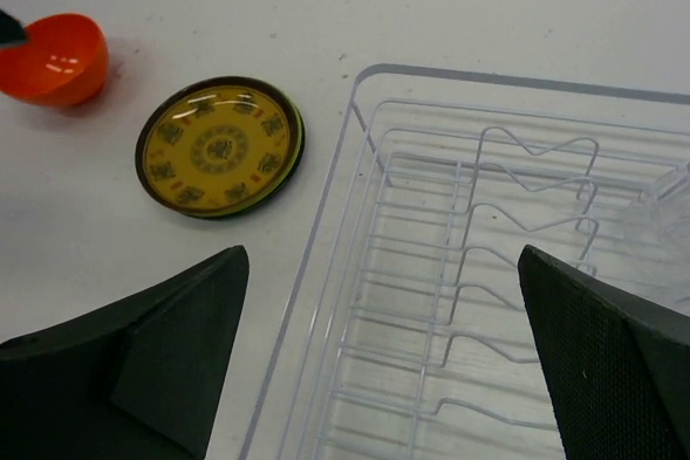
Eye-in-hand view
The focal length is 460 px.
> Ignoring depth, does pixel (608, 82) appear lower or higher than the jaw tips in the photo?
higher
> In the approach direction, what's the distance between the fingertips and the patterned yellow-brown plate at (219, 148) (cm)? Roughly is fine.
23
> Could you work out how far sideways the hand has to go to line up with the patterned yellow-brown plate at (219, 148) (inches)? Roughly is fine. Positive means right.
-6
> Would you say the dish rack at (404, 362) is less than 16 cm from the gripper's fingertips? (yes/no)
no
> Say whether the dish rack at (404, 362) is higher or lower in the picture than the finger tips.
lower
